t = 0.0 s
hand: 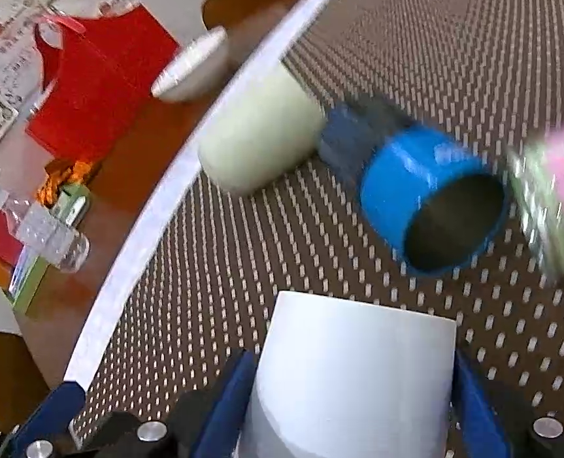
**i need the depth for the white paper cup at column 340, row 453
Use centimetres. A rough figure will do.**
Looks like 8 centimetres.

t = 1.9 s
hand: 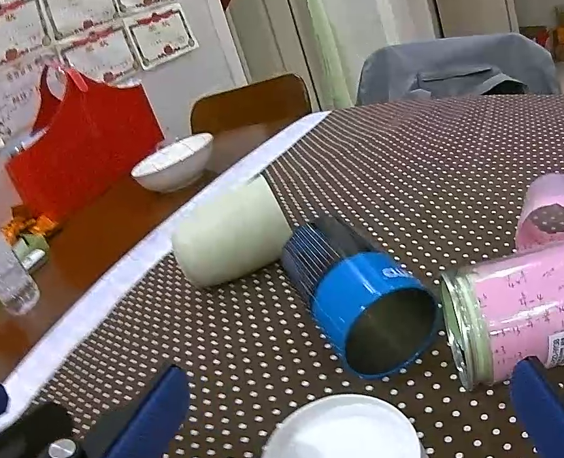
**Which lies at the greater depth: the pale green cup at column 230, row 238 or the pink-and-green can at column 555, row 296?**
My answer is the pale green cup.

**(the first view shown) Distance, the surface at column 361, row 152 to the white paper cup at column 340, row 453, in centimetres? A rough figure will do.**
Approximately 16 centimetres.

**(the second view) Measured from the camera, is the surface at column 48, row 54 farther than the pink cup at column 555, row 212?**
Yes

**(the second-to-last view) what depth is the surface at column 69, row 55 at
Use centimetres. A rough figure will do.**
That's 77 centimetres.

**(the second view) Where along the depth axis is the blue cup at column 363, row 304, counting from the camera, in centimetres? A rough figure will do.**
About 20 centimetres from the camera.

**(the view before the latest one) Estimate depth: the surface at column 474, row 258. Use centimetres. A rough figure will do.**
About 20 centimetres from the camera.

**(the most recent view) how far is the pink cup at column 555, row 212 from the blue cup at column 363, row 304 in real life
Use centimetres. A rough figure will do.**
Just about 14 centimetres.

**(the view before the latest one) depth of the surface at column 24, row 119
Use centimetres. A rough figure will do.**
Depth: 89 centimetres.

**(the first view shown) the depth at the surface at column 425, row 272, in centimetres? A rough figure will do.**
The depth is 19 centimetres.

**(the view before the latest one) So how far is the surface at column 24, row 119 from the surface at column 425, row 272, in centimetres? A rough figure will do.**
Estimated: 108 centimetres.

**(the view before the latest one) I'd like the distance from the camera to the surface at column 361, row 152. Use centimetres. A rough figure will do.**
Approximately 20 centimetres.

